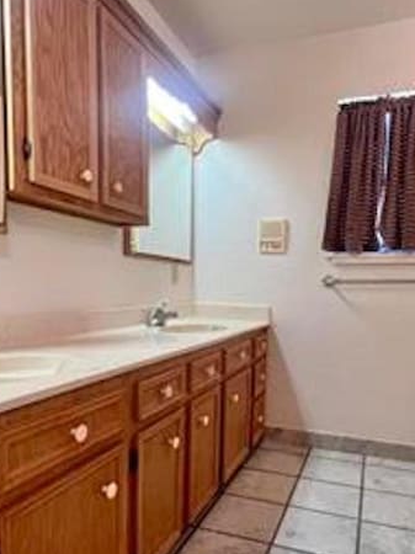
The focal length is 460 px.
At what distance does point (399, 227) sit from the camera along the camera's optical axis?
8.49 feet

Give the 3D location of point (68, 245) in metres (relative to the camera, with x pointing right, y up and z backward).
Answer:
(-0.55, 0.11, -1.89)

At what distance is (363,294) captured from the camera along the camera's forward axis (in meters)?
2.71

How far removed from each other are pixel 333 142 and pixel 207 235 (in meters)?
0.94

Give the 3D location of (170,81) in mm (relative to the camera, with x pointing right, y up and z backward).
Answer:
(-176, 936, -2387)

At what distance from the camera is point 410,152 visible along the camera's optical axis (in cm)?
259

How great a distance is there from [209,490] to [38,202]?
1.35 meters

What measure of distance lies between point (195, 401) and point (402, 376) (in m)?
1.46

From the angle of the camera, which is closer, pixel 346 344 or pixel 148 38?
pixel 148 38

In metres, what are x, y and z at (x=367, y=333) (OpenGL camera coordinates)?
(0.94, -0.34, -2.69)

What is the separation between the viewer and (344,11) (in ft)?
8.56

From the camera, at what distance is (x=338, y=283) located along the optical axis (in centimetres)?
277

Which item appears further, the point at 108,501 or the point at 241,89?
the point at 241,89

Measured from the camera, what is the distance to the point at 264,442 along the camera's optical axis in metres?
2.84

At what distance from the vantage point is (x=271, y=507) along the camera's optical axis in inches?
78.8

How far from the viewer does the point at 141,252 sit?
7.96 feet

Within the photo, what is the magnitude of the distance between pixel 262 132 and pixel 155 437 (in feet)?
7.01

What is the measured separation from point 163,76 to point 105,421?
5.63ft

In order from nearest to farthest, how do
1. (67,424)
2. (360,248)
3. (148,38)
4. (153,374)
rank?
1. (67,424)
2. (153,374)
3. (148,38)
4. (360,248)

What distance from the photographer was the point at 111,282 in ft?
7.20

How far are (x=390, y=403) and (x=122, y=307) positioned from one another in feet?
5.38

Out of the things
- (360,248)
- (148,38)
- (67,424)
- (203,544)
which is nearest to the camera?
(67,424)
